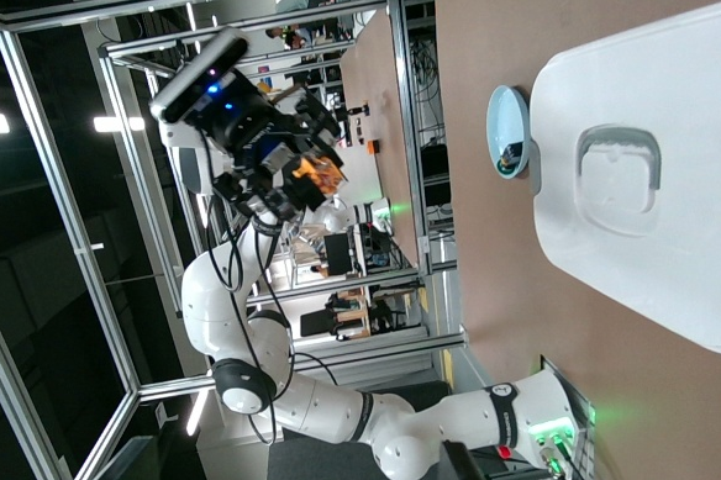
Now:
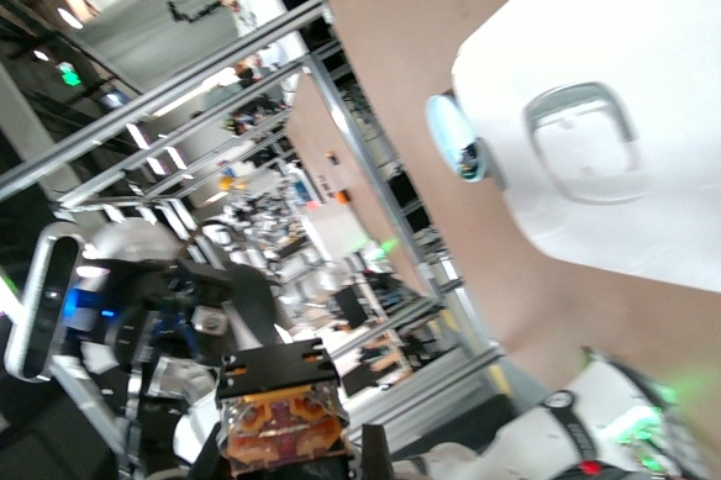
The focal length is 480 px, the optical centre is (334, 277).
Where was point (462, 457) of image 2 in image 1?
[403, 408]
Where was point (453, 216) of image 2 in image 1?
[472, 202]
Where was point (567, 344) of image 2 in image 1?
[526, 348]
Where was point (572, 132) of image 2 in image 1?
[613, 165]
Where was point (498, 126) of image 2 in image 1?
[554, 137]
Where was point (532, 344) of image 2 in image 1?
[496, 340]
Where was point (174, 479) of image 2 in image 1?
on the gripper
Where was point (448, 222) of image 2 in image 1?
[465, 207]
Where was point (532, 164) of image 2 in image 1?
[569, 180]
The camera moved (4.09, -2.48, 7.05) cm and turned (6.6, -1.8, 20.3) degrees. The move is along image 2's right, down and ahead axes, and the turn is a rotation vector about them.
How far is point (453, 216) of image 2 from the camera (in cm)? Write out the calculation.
Same point in image 1: (472, 202)
Lens distortion: small
Corrected for the turn = (472, 202) rotated by (-6.6, 1.8, -20.3) degrees = (461, 211)
Disparity in x = 461 − 453 = 8 px, too small to triangulate
Estimated depth ≈ 124.7 cm
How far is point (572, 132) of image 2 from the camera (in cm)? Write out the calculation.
Same point in image 1: (613, 165)
Lens distortion: small
Corrected for the turn = (613, 165) rotated by (-6.6, 1.8, -20.3) degrees = (578, 129)
Disparity in x = 578 − 572 = 6 px, too small to triangulate
Estimated depth ≈ 35.6 cm
